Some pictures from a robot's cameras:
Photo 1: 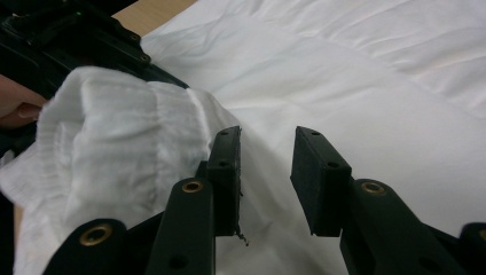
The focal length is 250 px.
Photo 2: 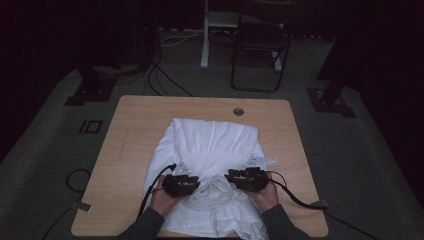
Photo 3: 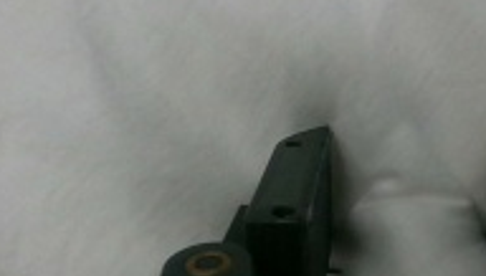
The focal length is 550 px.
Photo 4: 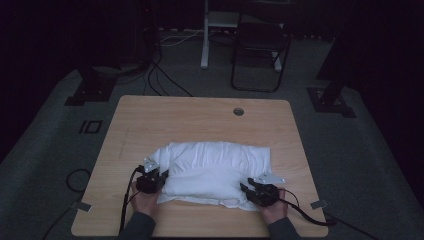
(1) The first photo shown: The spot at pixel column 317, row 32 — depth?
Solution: approximately 274 mm
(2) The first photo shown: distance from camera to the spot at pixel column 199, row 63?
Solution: approximately 308 mm
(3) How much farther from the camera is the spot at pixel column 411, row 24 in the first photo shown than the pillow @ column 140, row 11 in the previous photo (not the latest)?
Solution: 84 mm
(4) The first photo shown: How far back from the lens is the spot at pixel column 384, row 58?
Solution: approximately 225 mm
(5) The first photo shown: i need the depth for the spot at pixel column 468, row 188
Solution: approximately 147 mm
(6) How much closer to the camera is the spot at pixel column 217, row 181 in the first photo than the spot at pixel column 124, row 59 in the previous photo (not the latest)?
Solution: 75 mm
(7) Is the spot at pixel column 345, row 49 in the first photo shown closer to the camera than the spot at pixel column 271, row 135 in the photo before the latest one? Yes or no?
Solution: no
